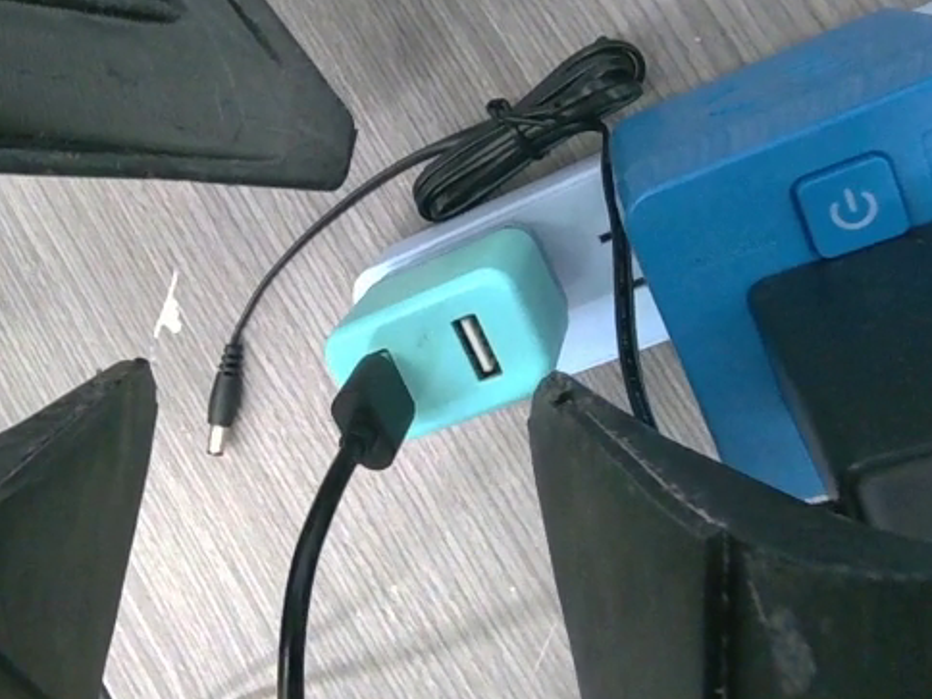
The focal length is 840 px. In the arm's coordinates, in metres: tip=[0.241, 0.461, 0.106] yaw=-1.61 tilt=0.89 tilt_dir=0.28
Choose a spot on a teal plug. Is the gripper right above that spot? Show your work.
Teal plug: at (465, 314)
Going straight down, the gripper lands at: (352, 382)
Offset right in the picture ≈ 0.019 m
Offset up in the picture ≈ 0.013 m
Picture right, in the arm's axes = (cos(yaw), sin(yaw)) = (cos(-1.61), sin(-1.61)) = (-0.039, -0.999)
Picture up, in the arm's axes = (-sin(yaw), cos(yaw)) = (0.999, -0.039)
Move = offset right × picture right + offset up × picture up = 0.019 × (-0.039, -0.999) + 0.013 × (0.999, -0.039) = (0.012, -0.019) m
Target = tip + move = (0.241, 0.461) + (0.012, -0.019) = (0.253, 0.442) m
Distance to move = √(0.012² + (-0.019)²) = 0.022 m
Lined up (within 0.02 m)? 0.022 ≥ 0.02, so no
